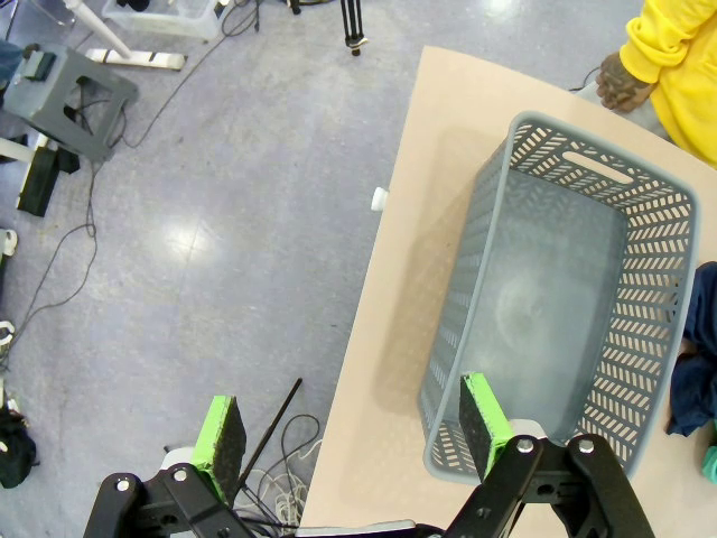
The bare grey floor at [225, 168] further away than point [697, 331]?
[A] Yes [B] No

A

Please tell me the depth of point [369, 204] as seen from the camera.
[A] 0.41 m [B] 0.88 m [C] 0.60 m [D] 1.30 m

D

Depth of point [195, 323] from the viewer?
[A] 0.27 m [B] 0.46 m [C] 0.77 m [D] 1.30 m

D

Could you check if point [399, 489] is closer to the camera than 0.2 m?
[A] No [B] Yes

A

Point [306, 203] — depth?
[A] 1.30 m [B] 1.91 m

A

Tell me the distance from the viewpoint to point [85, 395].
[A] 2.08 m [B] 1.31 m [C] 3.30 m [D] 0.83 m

B

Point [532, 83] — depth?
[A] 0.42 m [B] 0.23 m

A

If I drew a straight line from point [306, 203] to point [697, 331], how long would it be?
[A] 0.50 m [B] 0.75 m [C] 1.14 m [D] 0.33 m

C

